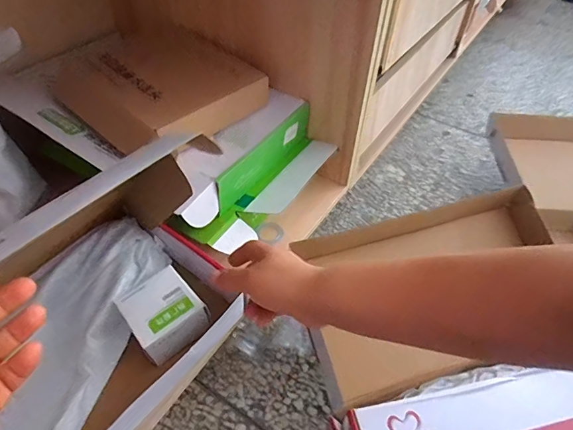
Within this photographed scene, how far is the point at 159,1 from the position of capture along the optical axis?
73.4 cm

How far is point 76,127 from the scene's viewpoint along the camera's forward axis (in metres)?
0.63

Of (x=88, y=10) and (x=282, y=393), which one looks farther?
(x=88, y=10)

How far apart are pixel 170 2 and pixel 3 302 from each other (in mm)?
625

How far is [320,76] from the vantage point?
664mm

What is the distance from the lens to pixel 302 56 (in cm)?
66.2

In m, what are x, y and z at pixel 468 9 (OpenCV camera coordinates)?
(0.466, -0.525, 1.067)

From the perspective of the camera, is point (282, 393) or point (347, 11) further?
point (282, 393)

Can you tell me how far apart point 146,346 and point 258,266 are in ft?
0.51

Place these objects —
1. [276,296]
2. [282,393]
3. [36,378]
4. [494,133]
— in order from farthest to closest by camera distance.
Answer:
[494,133], [282,393], [36,378], [276,296]

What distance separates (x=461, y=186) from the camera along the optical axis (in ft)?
3.30

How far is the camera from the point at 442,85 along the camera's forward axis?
1.32m

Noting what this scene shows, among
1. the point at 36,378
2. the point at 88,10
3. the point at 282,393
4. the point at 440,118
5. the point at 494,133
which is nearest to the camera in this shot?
the point at 36,378

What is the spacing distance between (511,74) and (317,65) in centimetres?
109.3

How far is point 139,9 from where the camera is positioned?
0.76m

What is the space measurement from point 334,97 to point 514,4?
1.66 meters

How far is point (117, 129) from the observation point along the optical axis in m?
0.57

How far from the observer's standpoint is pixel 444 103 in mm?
1281

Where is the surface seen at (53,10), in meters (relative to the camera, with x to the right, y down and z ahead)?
(-0.411, -0.359, 0.735)

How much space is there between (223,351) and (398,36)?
0.57 m

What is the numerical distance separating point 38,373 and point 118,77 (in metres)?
0.42

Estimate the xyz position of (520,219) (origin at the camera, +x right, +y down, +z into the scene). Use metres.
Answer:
(0.373, 0.007, 0.666)

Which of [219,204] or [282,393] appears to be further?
[282,393]
